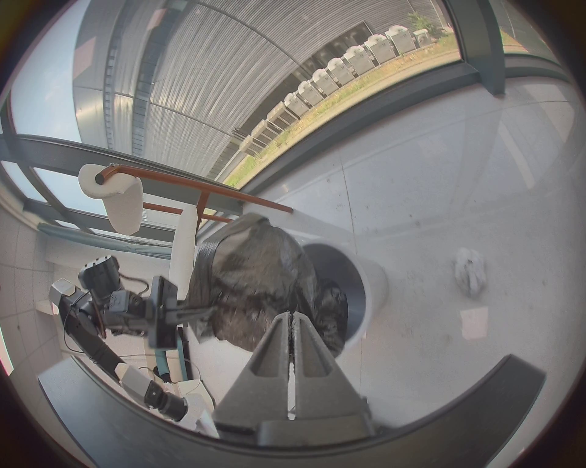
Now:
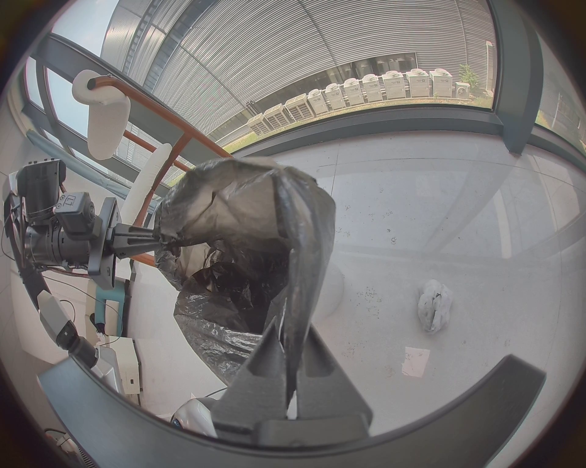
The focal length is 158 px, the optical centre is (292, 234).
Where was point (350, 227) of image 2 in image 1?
[376, 223]
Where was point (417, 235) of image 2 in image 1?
[436, 212]
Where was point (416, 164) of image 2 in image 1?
[414, 144]
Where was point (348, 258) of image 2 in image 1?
[382, 252]
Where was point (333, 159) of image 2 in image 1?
[338, 165]
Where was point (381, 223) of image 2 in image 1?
[402, 211]
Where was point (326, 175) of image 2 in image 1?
[337, 181]
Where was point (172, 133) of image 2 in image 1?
[183, 188]
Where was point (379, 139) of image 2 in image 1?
[372, 131]
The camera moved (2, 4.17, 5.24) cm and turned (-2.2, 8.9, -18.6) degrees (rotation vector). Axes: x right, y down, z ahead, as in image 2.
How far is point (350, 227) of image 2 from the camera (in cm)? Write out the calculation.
Same point in image 1: (376, 223)
Lens distortion: too large to triangulate
Depth by eye ≈ 43.5 cm
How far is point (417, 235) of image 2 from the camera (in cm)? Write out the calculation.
Same point in image 1: (436, 212)
Lens distortion: too large to triangulate
Depth by eye ≈ 33.3 cm
